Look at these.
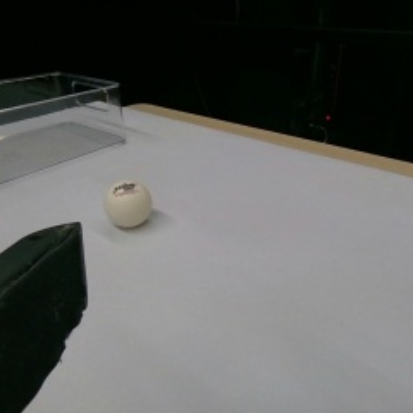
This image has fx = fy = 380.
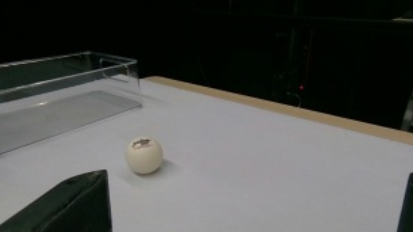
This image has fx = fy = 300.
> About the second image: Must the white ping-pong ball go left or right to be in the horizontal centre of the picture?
right
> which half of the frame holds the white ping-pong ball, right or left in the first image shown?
left
